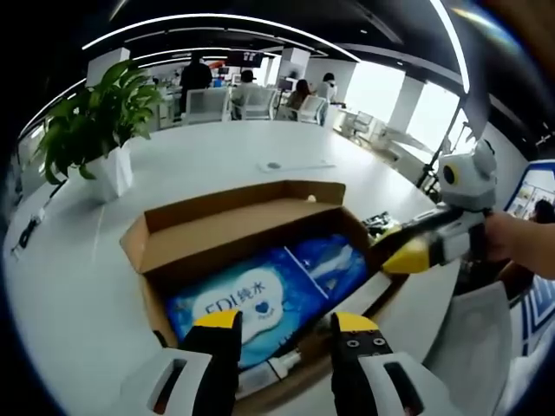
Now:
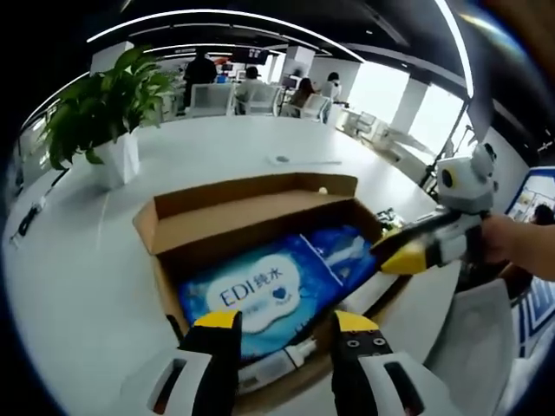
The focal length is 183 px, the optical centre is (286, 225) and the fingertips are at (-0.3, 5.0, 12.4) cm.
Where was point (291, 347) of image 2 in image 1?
[275, 360]
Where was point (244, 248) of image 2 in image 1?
[228, 262]
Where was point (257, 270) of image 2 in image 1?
[240, 285]
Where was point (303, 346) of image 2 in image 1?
[287, 358]
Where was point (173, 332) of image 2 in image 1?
[160, 345]
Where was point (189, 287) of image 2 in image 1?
[177, 301]
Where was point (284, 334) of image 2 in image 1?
[268, 347]
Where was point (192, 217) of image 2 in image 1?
[180, 232]
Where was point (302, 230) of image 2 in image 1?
[288, 241]
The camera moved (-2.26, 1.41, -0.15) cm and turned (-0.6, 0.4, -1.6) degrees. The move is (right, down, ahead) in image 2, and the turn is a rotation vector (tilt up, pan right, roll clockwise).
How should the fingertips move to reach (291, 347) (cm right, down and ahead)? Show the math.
In image 1: (275, 360)
Lens distortion: too large to triangulate
Estimated depth ≈ 16.2 cm
Right of the camera ≈ 0.6 cm
Down from the camera ≈ 13.0 cm
Offset = (right, down, depth) - fingertips = (0.6, 13.0, 16.2) - (-0.3, 5.0, 12.4) = (0.9, 8.0, 3.8) cm
Between the fingers? no
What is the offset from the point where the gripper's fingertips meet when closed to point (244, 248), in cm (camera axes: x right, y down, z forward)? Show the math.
In image 1: (228, 262)
Lens distortion: too large to triangulate
Estimated depth ≈ 20.9 cm
Right of the camera ≈ -5.0 cm
Down from the camera ≈ 2.7 cm
Offset = (right, down, depth) - fingertips = (-5.0, 2.7, 20.9) - (-0.3, 5.0, 12.4) = (-4.7, -2.3, 8.5) cm
Between the fingers? no
